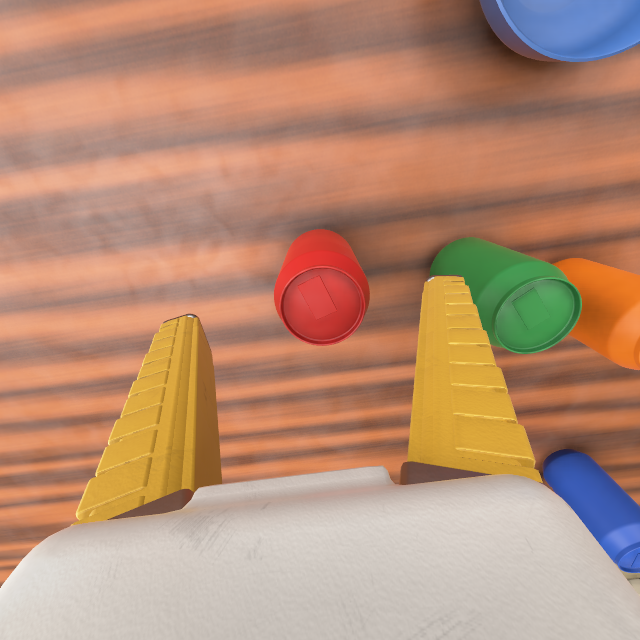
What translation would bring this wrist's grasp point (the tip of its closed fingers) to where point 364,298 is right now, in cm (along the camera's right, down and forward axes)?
(2.9, -1.1, 0.1)

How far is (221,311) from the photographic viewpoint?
0.954 ft

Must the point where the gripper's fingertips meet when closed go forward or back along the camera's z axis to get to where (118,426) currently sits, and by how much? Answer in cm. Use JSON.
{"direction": "back", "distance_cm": 8.3}

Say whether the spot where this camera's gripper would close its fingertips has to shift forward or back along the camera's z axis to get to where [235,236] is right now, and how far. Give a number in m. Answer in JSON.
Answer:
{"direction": "forward", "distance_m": 0.092}

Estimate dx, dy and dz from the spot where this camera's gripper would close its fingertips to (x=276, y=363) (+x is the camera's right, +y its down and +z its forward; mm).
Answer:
(-42, 48, 149)

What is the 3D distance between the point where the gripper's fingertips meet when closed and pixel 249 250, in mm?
129

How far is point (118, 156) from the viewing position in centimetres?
23.4

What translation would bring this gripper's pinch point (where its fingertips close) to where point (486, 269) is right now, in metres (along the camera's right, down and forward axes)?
(0.111, -0.031, 0.024)

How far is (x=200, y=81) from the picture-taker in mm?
214

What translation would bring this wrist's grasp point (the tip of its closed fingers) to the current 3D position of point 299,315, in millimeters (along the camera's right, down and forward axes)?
(-8, -1, 8)

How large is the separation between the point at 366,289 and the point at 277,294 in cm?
5.3

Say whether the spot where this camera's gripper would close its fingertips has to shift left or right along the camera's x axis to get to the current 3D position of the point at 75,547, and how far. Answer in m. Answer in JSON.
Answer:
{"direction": "left", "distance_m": 0.033}

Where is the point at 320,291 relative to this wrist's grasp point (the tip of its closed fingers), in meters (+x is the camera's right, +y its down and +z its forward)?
(0.004, -0.015, 0.001)

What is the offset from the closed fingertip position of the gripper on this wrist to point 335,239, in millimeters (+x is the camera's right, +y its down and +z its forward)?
(15, -56, 46)

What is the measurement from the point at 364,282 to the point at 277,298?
5.2 centimetres

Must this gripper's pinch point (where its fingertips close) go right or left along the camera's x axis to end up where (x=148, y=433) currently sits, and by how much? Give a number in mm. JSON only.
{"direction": "left", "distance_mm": 42}

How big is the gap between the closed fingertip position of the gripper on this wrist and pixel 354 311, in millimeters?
26

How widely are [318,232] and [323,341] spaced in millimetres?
94

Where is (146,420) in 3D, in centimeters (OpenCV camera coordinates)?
(-5.0, 2.9, 8.6)

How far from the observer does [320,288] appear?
0.168 m
